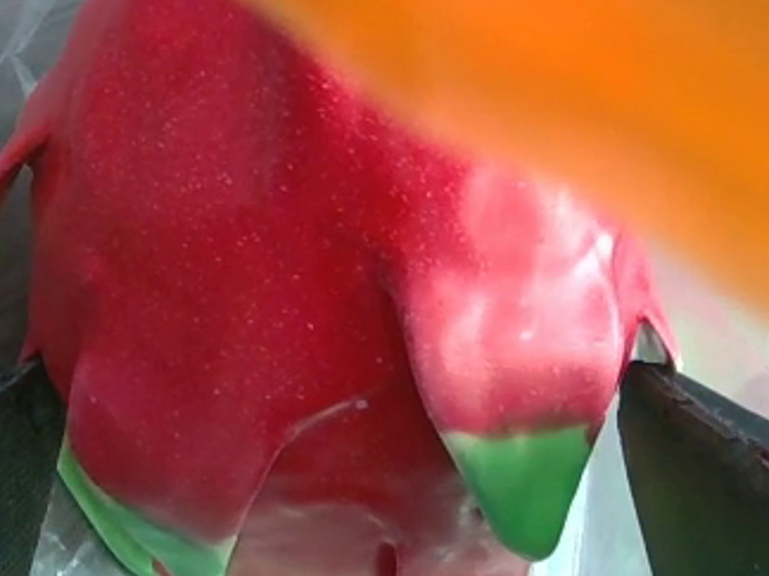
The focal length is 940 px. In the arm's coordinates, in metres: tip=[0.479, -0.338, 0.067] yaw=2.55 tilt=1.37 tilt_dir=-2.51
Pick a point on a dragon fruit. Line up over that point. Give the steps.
Dragon fruit: pixel (331, 340)
Where the gripper would land: (136, 399)
Error right in the picture ≈ -0.030 m (measured in the arm's xy plane; from this camera angle, the point appears right of the landing spot)
Error up in the picture ≈ -0.002 m
Picture right, in the arm's axes = (cos(yaw), sin(yaw)) = (cos(2.55), sin(2.55)) = (-0.830, 0.558)
Picture up, in the arm's axes = (-sin(yaw), cos(yaw)) = (-0.558, -0.830)
Move = error right · picture right + error up · picture up = -0.030 · (-0.830, 0.558) + (-0.002) · (-0.558, -0.830) = (0.026, -0.015) m
New position = tip + move = (0.479, -0.338) + (0.026, -0.015) = (0.505, -0.353) m
Distance to move = √(0.026² + (-0.015)²) = 0.030 m
Lined up before the move (within 0.02 m)? 0.030 ≥ 0.02, so no
